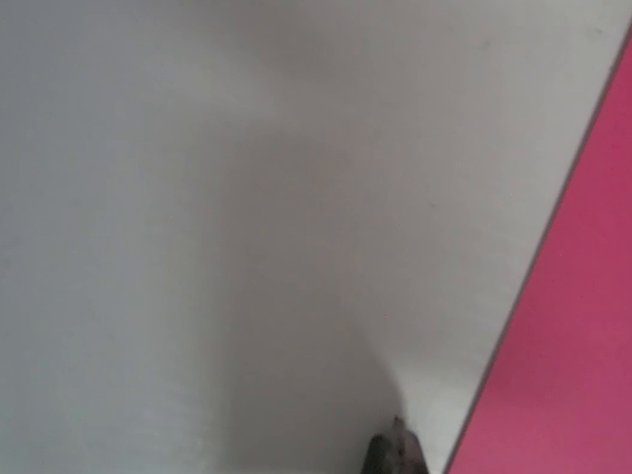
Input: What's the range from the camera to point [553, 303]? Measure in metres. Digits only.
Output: 0.092
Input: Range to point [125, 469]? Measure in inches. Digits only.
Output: 4.0
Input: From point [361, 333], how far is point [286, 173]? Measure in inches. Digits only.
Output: 1.5
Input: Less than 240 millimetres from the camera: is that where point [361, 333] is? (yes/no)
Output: yes
